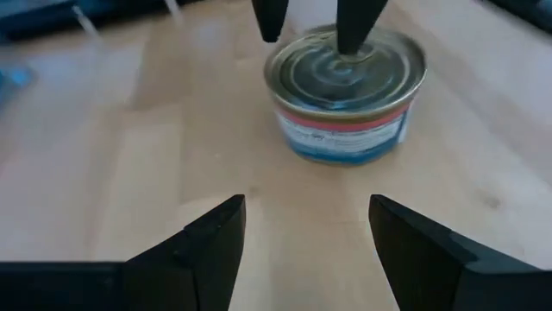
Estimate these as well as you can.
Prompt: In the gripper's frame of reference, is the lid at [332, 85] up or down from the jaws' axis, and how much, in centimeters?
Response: 3.9 centimeters up

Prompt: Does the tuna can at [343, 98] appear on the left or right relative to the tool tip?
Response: right

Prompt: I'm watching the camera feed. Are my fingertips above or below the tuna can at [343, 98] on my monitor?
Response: below

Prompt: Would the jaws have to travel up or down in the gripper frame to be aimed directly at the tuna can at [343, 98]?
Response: up

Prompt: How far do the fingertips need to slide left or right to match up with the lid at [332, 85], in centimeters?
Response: 2.1 centimeters right

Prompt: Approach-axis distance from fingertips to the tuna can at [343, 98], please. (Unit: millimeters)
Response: ~61 millimeters

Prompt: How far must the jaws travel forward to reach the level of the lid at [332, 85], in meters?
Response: ~0.070 meters

